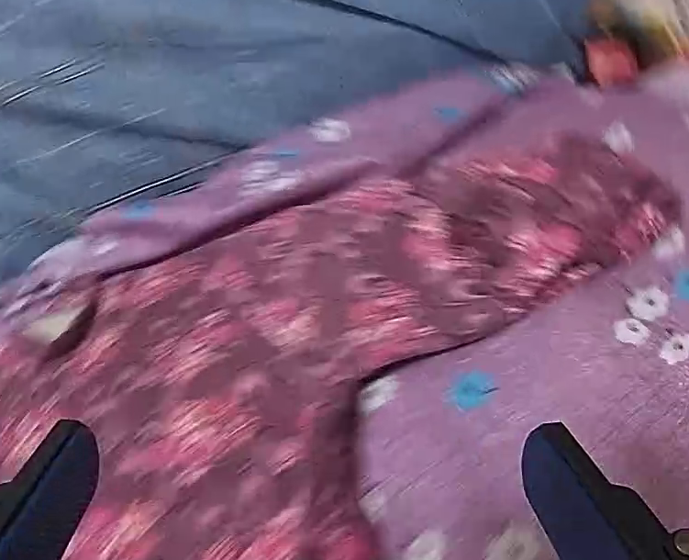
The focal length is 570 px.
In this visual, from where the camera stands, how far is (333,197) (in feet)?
1.380

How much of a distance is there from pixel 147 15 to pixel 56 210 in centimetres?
20.5

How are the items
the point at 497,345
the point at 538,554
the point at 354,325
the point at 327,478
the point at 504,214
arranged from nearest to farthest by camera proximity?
the point at 538,554 → the point at 327,478 → the point at 497,345 → the point at 354,325 → the point at 504,214

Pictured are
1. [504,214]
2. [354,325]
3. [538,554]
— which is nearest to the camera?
[538,554]

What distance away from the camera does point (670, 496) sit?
7.87 inches

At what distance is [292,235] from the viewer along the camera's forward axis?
402 millimetres

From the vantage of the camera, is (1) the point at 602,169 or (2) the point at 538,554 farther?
(1) the point at 602,169

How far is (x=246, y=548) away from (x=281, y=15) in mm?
422

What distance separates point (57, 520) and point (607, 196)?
1.148 ft

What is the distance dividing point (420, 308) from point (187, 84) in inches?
11.90

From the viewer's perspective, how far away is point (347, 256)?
0.370 metres

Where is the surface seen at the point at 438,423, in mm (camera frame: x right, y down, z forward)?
(47, 71, 271)

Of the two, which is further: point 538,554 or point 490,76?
point 490,76

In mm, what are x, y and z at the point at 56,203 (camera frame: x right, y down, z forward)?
(-275, -73, 489)

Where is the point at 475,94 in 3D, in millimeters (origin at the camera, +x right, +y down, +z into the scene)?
(114, -159, 460)

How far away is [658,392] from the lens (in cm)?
23.7

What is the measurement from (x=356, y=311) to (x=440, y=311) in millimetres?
49

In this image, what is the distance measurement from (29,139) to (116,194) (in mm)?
105

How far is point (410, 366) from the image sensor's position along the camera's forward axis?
30.2cm

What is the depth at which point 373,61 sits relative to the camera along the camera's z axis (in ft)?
1.582

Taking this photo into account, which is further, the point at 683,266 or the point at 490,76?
the point at 490,76

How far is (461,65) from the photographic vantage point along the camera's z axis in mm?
492

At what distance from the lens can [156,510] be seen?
0.905ft
